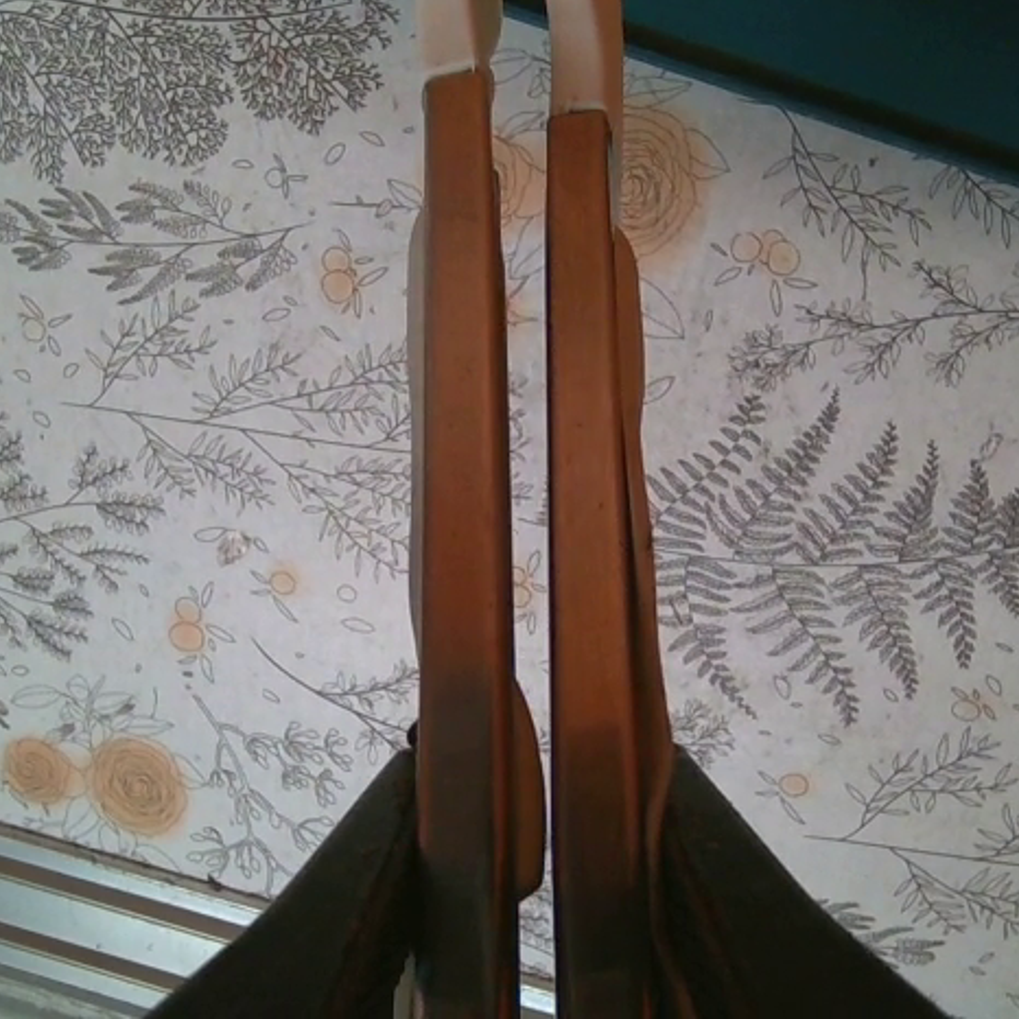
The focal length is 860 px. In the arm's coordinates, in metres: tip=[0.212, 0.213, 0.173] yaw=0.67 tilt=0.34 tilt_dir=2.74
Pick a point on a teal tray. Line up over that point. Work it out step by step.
Teal tray: at (980, 68)
Going straight down, the gripper lands at: (537, 787)
Offset right in the image ≈ 0.090 m
Offset up in the image ≈ 0.116 m
Image right, in the arm's axes = (cos(yaw), sin(yaw)) = (cos(0.67), sin(0.67)) = (0.784, 0.621)
Image up, in the arm's axes = (-sin(yaw), cos(yaw)) = (-0.621, 0.784)
Move = offset right * image right + offset up * image up = 0.090 * (0.784, 0.621) + 0.116 * (-0.621, 0.784) = (-0.001, 0.147) m
Goal = tip + move = (0.212, 0.213) + (-0.001, 0.147) = (0.211, 0.360) m
Length of the move = sqrt((-0.001)^2 + 0.147^2) = 0.147 m
Lined up before moving (within 0.02 m)? 0.147 >= 0.02, so no
